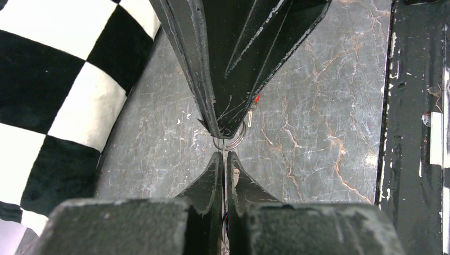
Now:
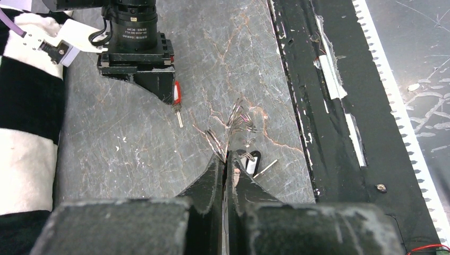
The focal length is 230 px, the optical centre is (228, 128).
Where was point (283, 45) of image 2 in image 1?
[391, 85]
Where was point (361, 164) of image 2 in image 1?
[445, 250]
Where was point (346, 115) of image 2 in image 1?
[445, 188]
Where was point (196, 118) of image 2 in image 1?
[267, 123]
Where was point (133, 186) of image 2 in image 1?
[180, 163]
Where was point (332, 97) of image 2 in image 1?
[432, 162]
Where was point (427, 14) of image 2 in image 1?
out of view
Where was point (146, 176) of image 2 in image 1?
[196, 158]
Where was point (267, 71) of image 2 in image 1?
[362, 106]
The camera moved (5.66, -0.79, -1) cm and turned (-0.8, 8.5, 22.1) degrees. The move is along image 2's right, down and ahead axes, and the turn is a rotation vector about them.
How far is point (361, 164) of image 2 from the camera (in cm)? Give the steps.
Same point in image 1: (445, 250)
Lens distortion: small
Without the rotation = (445, 250) rotated by (0.8, -8.5, -22.1) degrees = (412, 158)
Shift in x = 412 - 361 = 51 px
Pixels from centre = 412 - 228 = 184 px
Depth = (focal length · move right - pixels from centre · move ahead) / shift = (230 · 5.66 - 184 · (-1)) / 51 = (1301.8 - (-184)) / 51 = 1485.8 / 51 = 29.1 cm
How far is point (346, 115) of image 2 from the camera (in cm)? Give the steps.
Same point in image 1: (445, 188)
Lens distortion: small
Without the rotation = (445, 188) rotated by (0.8, -8.5, -22.1) degrees = (393, 108)
Shift in x = 393 - 346 = 47 px
Pixels from centre = 393 - 228 = 165 px
Depth = (focal length · move right - pixels from centre · move ahead) / shift = (230 · 5.66 - 165 · (-1)) / 47 = (1301.8 - (-165)) / 47 = 1466.8 / 47 = 31.2 cm
